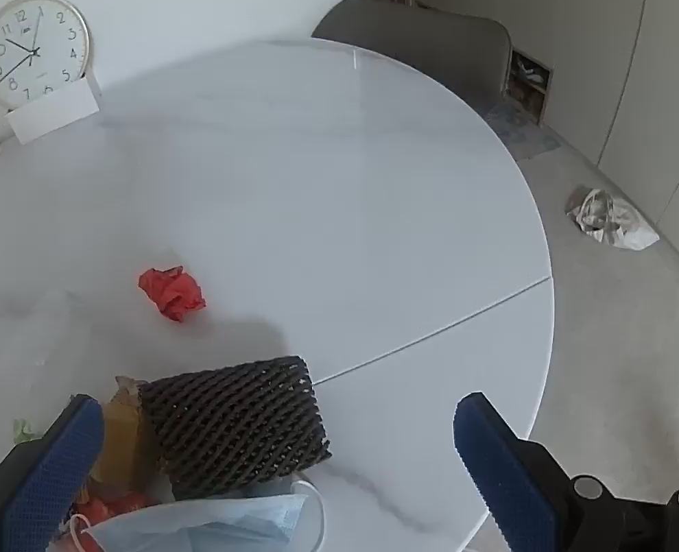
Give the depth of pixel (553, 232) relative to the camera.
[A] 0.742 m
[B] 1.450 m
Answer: B
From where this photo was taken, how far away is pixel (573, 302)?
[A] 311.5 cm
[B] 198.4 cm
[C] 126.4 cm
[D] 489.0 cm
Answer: C
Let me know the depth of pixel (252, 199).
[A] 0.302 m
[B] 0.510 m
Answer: B
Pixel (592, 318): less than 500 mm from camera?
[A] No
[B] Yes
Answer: A
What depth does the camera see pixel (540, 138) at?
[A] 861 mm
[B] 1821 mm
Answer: B
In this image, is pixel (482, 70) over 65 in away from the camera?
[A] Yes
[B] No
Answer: B
